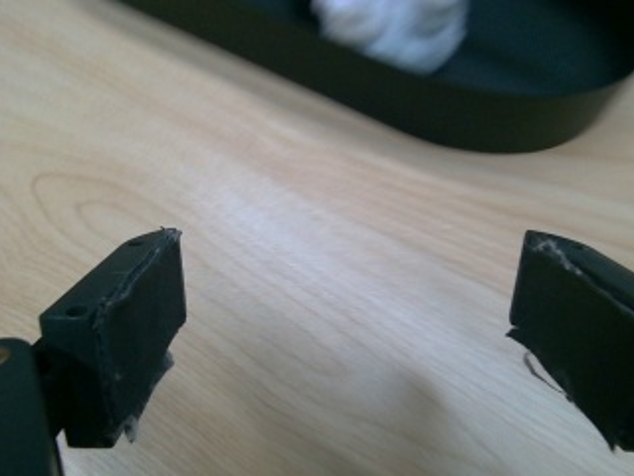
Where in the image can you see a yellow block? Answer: not found
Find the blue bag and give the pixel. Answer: blue bag not visible
